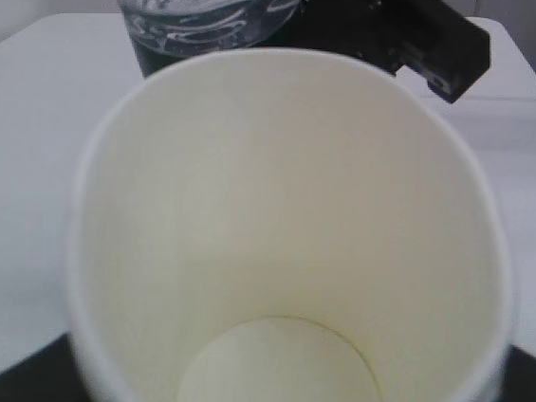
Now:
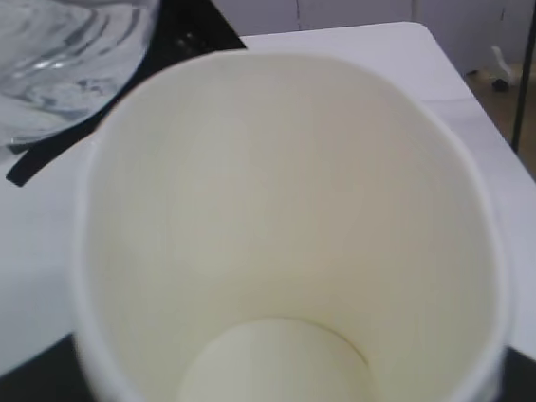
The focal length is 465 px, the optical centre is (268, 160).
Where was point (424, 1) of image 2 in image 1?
[490, 1]
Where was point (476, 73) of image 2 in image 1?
hidden
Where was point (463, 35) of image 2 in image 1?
[526, 41]
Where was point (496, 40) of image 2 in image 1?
out of view
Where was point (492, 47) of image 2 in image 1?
out of view
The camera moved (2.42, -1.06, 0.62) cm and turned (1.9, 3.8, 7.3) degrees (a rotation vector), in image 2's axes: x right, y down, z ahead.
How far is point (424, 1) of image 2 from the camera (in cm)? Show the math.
In image 1: (490, 1)
Lens distortion: small
With the camera's turn undone = (490, 1) rotated by (-1.9, -3.8, -7.3) degrees = (431, -2)
Shift in x = 431 - 424 = 7 px, too small to triangulate
Estimated depth: about 160.3 cm
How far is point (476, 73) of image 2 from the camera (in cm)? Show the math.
In image 1: hidden, so can't triangulate
Estimated depth: about 179.7 cm
